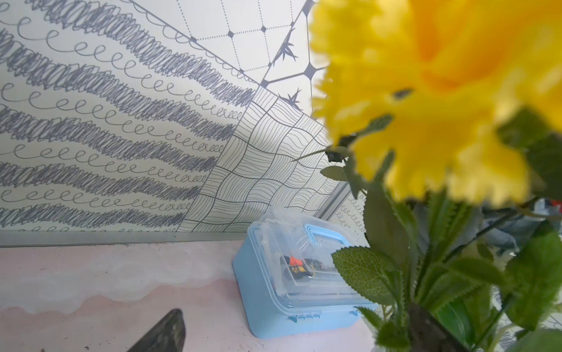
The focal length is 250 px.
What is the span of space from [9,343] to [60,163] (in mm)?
159

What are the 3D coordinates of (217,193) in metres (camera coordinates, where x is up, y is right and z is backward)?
(-0.029, -0.109, -0.442)

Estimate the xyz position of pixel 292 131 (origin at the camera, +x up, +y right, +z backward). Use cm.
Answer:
(7.5, 2.3, -45.4)

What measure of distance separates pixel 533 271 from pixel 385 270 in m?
0.08

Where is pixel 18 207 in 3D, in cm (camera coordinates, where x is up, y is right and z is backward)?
(-3.3, -28.7, -29.1)

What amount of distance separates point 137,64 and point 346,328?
1.701 ft

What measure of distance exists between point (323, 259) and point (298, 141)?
209mm

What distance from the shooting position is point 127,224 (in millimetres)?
380

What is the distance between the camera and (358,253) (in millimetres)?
156

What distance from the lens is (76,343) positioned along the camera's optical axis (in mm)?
243

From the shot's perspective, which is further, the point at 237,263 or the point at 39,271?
the point at 237,263

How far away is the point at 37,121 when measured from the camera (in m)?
0.26

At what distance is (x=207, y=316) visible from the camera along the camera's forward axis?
1.102ft

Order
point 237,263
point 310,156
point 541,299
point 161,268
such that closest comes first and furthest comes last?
1. point 541,299
2. point 161,268
3. point 237,263
4. point 310,156

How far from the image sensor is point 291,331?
37.9cm

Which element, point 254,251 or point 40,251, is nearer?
point 40,251

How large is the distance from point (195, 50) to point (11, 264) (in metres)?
0.28

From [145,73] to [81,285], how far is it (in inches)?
8.95

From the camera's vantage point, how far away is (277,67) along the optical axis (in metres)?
0.36

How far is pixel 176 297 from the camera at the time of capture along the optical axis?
333 mm

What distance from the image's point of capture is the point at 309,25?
0.35m

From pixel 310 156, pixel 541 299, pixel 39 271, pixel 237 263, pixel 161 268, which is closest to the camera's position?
pixel 541 299

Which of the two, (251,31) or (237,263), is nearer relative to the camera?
(251,31)
